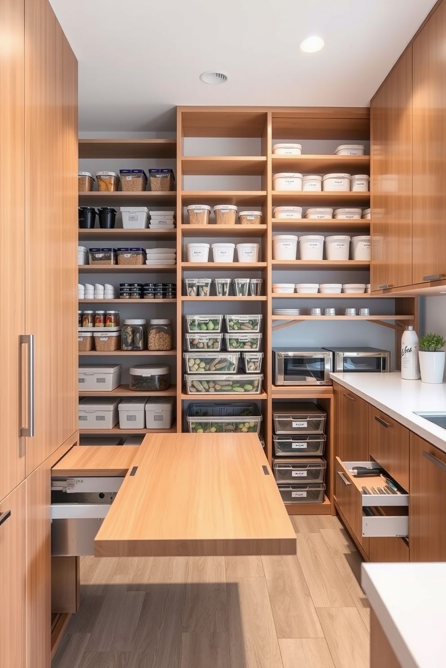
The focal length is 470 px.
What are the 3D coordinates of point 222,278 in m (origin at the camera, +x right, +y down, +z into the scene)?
(0.00, -0.40, 3.30)

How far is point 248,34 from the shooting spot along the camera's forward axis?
212cm

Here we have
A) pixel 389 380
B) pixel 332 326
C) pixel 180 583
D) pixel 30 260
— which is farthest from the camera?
pixel 332 326

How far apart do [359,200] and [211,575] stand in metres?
2.48

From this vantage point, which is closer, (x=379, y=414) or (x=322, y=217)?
(x=379, y=414)

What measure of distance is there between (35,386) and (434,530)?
145 cm

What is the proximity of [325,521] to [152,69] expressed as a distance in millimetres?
2768

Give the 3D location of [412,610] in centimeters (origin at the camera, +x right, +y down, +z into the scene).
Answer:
(25, 36, 61)

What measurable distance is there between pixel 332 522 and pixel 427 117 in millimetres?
2291

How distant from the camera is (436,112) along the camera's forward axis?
6.69 ft

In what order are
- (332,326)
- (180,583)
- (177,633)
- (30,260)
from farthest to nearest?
(332,326), (180,583), (177,633), (30,260)

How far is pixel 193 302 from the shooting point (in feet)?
10.8

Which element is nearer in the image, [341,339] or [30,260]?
[30,260]

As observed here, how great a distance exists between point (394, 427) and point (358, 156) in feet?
5.98

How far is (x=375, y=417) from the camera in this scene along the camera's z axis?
219 cm

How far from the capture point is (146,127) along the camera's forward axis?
126 inches

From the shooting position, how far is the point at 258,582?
2244 mm

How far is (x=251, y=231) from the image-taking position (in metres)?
3.10

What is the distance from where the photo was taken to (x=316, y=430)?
299 centimetres

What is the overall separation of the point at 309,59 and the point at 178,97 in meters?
0.80

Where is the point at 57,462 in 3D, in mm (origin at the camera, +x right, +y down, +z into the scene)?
(-654, 508, 1843)

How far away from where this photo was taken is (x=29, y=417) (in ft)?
4.74

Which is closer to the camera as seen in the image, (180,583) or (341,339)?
(180,583)
